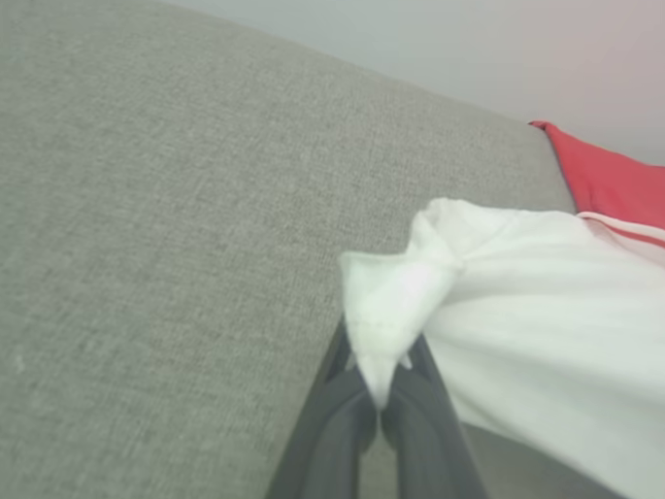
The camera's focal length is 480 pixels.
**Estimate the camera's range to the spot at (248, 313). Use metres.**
0.160

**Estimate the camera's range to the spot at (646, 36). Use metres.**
0.400

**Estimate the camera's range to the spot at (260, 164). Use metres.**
0.213

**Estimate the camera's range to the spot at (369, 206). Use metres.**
0.208

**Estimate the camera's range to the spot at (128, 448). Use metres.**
0.126

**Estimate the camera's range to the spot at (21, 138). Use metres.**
0.199

